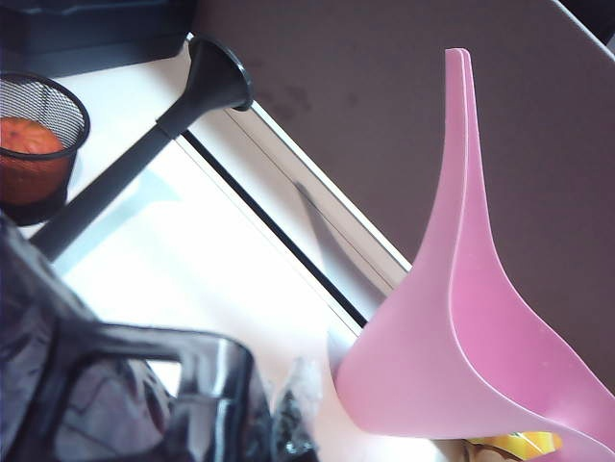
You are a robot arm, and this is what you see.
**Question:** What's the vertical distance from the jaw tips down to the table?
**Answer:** 11.8 inches

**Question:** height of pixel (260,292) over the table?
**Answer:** 0.0 inches

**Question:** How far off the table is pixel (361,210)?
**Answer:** 0.8 inches

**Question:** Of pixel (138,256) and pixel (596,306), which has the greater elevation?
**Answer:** pixel (596,306)

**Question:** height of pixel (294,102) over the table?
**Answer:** 2.6 inches

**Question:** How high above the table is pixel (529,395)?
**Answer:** 5.9 inches

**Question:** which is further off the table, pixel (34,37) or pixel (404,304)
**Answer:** pixel (404,304)

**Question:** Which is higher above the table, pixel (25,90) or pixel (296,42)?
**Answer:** pixel (296,42)

